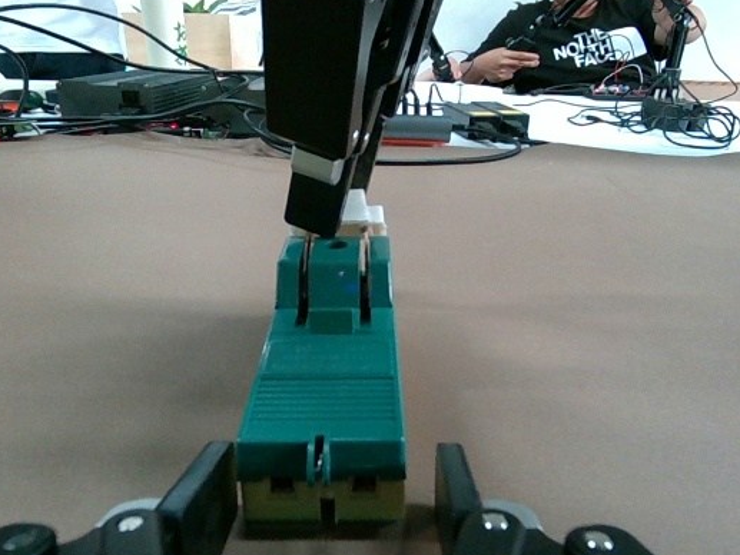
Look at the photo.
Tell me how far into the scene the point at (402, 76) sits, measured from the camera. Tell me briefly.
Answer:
Around 0.198 m.
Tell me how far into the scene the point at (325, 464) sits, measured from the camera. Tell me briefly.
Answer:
Around 0.138 m.
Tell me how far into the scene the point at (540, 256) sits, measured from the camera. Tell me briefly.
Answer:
Around 0.336 m.
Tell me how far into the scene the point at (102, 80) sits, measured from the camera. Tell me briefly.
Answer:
Around 0.702 m.
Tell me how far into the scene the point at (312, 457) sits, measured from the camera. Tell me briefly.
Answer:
Around 0.137 m.
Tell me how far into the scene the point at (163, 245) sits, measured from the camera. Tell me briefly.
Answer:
Around 0.341 m.
